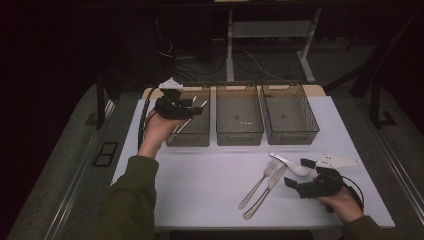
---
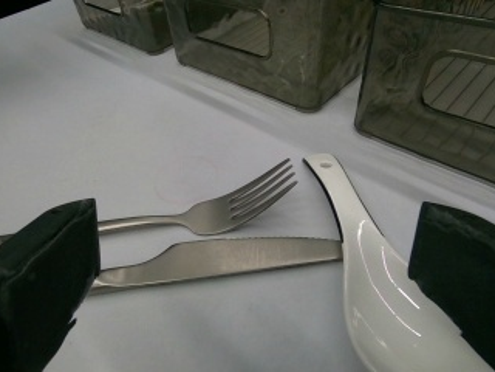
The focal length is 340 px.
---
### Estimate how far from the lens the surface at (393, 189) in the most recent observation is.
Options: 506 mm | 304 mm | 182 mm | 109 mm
182 mm

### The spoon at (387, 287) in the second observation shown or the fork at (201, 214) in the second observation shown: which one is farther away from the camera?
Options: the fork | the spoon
the fork

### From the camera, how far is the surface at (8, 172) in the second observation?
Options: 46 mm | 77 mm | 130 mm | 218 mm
218 mm

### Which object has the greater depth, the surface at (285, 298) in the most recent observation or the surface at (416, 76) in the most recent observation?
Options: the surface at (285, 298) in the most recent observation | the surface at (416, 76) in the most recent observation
the surface at (416, 76) in the most recent observation

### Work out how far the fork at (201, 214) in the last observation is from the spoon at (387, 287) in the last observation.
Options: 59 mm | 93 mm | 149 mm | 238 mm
93 mm

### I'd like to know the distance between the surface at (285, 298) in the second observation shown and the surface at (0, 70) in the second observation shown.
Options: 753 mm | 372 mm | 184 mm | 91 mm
372 mm

